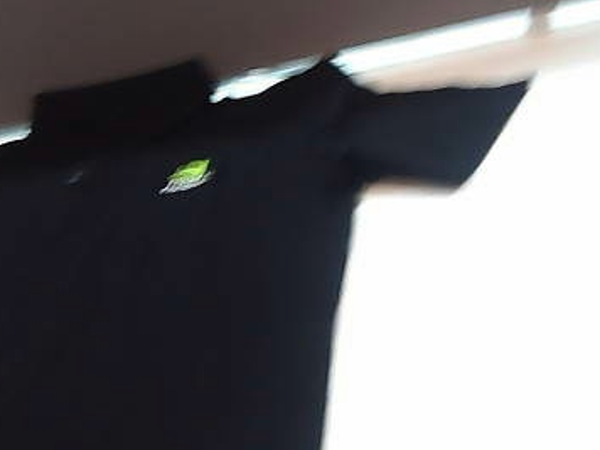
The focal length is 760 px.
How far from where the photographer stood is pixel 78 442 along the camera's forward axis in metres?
0.356

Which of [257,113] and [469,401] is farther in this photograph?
[257,113]

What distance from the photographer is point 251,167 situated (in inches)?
23.20

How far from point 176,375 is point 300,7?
43.6 centimetres

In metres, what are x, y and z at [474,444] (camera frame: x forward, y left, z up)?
(0.304, -0.068, -0.086)

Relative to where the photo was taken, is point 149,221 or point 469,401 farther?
point 149,221

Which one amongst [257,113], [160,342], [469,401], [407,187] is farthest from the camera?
[257,113]

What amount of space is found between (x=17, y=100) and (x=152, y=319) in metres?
0.465

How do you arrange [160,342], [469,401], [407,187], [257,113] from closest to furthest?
[469,401]
[160,342]
[407,187]
[257,113]

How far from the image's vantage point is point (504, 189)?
1.547 ft

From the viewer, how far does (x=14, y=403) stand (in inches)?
15.49

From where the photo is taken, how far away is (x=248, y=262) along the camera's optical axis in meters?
0.463

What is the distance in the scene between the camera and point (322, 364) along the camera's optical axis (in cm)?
36.8

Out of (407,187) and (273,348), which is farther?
(407,187)

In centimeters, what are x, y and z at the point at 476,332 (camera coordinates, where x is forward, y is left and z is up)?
(36.1, -8.2, -5.0)

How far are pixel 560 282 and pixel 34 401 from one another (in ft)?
0.883

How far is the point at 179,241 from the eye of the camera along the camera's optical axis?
51.4cm

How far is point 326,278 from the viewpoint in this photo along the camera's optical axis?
0.429m

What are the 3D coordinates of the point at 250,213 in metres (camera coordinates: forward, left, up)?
(0.523, 0.034, 0.008)

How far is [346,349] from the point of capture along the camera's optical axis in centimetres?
37.5

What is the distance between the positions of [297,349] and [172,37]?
0.451 m

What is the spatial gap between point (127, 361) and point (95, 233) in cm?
18.4

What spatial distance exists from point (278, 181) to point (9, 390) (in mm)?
237
